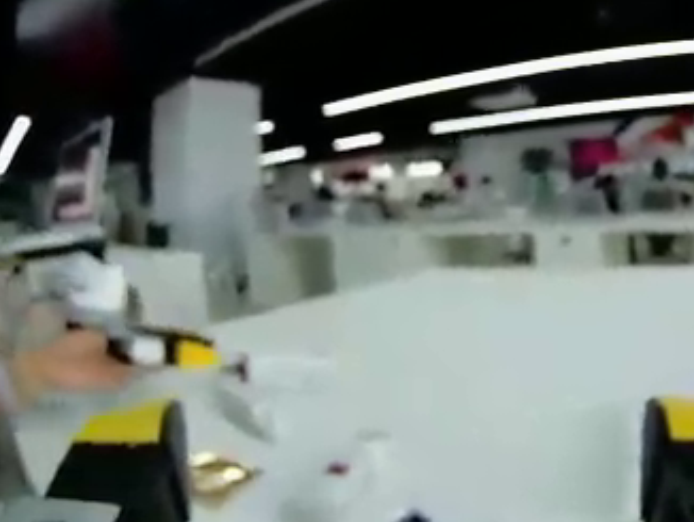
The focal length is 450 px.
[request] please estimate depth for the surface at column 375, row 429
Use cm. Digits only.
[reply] 40.2
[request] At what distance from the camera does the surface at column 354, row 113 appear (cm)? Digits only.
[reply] 543.8
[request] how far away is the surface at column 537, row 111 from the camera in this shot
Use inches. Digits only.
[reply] 188.4
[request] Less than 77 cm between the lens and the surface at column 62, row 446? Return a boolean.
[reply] True
